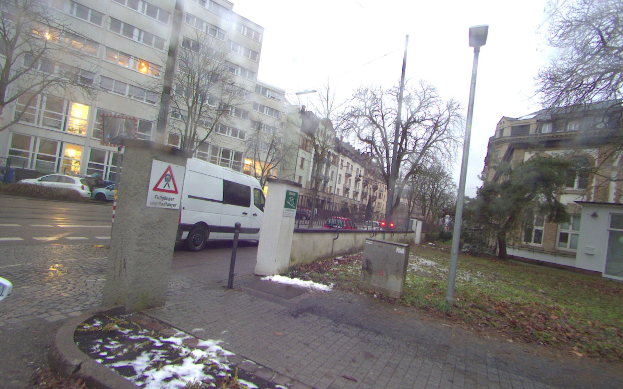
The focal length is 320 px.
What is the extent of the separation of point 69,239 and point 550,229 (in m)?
24.6

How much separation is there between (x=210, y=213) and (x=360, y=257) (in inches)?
187

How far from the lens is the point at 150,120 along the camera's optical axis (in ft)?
109

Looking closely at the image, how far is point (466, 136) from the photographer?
18.2ft

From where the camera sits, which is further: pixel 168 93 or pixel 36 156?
pixel 36 156

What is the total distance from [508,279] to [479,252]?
7937mm

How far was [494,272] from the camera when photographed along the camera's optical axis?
11.8m

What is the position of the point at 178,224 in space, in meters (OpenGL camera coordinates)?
(-1.68, -0.26, -4.00)

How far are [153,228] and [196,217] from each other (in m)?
4.87

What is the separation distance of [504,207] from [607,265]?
339 inches

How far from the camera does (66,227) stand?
972 centimetres

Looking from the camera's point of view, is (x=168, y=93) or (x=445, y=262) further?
(x=445, y=262)

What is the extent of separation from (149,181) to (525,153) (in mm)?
24907

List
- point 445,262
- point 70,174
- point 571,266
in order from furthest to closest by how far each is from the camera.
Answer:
point 70,174, point 571,266, point 445,262

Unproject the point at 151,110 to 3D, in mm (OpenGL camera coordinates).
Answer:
(-16710, 9280, -33214)

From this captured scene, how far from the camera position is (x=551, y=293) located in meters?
8.79

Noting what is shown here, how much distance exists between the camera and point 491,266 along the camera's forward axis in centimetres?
1381

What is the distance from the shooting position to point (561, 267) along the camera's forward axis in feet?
59.8

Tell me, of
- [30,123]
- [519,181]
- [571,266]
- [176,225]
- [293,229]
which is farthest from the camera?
[30,123]

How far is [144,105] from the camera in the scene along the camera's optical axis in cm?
3280

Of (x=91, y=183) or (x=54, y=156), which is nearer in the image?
(x=91, y=183)

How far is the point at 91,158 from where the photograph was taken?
3413 centimetres

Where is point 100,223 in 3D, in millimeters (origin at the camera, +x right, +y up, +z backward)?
(-7648, -703, -11528)
